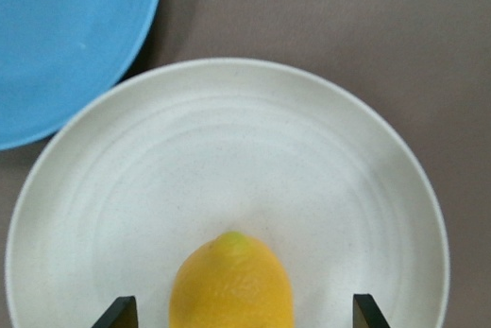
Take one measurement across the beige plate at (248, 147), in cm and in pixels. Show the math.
Real size ≈ 20.6 cm
Opposite edges: (9, 225), (444, 225)
Apparent size = 444 - 9 = 435 px
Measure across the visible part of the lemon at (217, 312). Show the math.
Real size ≈ 5.8 cm
Opposite edges: (169, 312), (293, 312)
Apparent size = 293 - 169 = 124 px
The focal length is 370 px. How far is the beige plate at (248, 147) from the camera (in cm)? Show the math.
Depth = focal length × real size / apparent size = 370 × 20.6 / 435 = 17.5 cm
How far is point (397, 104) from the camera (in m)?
0.204
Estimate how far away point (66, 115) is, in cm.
17.3
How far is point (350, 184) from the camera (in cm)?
19.1
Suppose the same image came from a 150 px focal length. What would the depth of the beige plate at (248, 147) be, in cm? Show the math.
Depth = focal length × real size / apparent size = 150 × 20.6 / 435 = 7.1 cm
